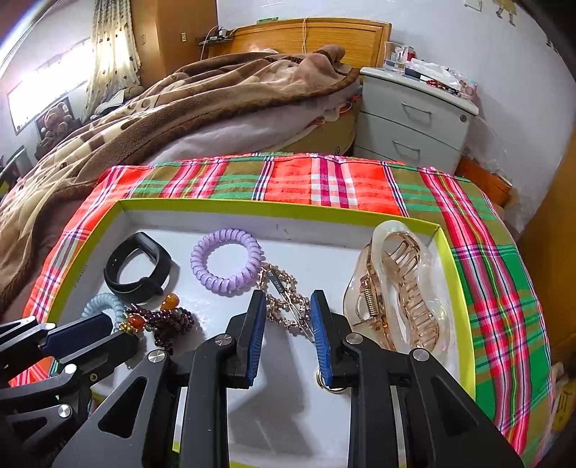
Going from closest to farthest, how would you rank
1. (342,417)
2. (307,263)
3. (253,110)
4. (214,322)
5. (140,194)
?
1. (342,417)
2. (214,322)
3. (307,263)
4. (140,194)
5. (253,110)

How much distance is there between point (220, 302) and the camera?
0.438ft

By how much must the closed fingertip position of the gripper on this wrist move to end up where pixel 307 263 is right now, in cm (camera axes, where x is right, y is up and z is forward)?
(1.3, 2.2, 2.2)

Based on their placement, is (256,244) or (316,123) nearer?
(256,244)

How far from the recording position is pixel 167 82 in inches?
32.06

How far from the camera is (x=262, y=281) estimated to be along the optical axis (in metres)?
0.141

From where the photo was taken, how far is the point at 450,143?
503 mm

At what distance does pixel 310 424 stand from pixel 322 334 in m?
0.058

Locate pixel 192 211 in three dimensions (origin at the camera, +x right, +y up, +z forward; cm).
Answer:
(-7.4, 2.4, 16.1)

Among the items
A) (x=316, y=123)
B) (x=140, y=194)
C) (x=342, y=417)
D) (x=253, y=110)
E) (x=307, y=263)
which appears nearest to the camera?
(x=342, y=417)

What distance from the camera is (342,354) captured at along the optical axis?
0.241ft

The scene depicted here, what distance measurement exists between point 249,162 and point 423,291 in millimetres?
214

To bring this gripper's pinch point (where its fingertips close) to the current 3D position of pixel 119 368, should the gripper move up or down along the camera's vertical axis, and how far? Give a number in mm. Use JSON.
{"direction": "down", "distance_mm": 48}

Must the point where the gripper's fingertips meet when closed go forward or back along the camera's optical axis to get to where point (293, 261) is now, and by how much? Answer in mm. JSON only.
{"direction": "forward", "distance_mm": 23}

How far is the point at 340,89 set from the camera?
1.688 feet

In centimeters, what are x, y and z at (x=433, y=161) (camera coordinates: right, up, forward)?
(48.4, 26.6, 57.9)

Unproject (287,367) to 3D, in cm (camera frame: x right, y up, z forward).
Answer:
(0.1, -6.9, 10.8)

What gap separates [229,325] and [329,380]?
48 mm

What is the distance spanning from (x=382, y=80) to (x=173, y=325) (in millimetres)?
778

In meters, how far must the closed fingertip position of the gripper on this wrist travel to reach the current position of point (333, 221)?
0.062

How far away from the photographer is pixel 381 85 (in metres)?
0.528

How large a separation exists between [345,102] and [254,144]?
16.39 inches

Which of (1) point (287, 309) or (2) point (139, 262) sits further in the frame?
(2) point (139, 262)

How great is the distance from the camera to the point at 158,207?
164mm

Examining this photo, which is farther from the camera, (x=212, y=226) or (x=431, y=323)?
(x=212, y=226)

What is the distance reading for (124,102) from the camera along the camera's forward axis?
52.16 inches

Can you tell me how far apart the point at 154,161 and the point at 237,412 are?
417 millimetres
